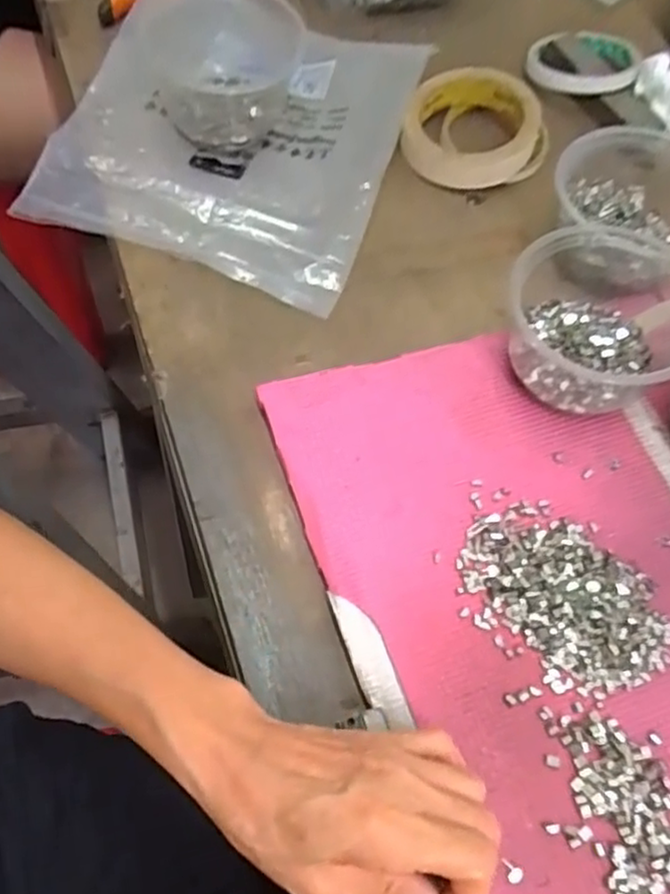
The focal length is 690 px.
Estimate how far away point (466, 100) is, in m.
0.51
